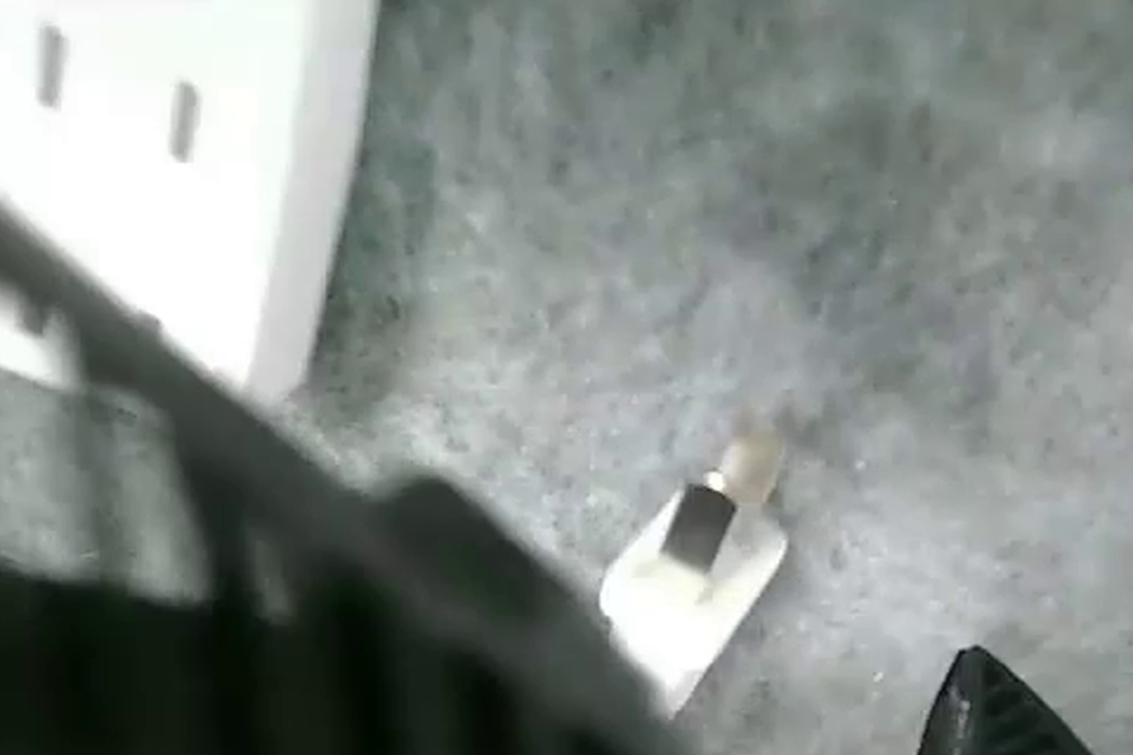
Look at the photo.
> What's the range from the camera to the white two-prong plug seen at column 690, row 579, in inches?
Estimated at 5.3in.
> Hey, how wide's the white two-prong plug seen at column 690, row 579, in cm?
1.7cm, roughly.
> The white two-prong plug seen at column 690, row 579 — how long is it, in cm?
It measures roughly 3.3cm.
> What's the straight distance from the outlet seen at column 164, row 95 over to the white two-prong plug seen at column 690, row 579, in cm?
Roughly 7.7cm.
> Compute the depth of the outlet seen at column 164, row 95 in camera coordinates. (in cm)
Looks like 10.0cm.
